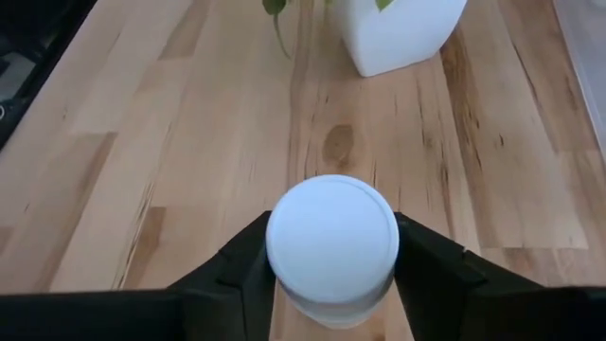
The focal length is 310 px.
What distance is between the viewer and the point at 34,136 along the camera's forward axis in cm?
24.2

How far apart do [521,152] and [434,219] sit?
0.062 m

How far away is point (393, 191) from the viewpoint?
16.4cm

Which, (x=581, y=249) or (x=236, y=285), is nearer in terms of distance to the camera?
(x=236, y=285)

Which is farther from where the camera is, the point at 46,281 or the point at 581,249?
the point at 46,281

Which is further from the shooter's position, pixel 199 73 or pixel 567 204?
pixel 199 73

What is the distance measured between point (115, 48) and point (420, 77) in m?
0.277

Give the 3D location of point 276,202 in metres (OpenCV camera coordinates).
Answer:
(-0.019, 0.018, 0.174)

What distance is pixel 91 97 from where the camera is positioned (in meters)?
0.254

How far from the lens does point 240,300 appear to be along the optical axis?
6.0 centimetres

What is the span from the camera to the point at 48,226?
0.195 metres

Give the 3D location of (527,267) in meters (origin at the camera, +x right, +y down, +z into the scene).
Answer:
(0.098, 0.043, 0.134)

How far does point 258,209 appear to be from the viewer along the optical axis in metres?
0.173

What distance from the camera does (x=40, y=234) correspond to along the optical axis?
193 millimetres

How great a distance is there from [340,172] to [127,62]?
22.6cm

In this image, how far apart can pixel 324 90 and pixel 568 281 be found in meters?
0.165

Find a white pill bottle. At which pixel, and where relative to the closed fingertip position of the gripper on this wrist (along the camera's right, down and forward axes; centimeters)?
(330, 236), offset (-0.5, -0.1, -2.6)

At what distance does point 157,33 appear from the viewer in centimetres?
28.4
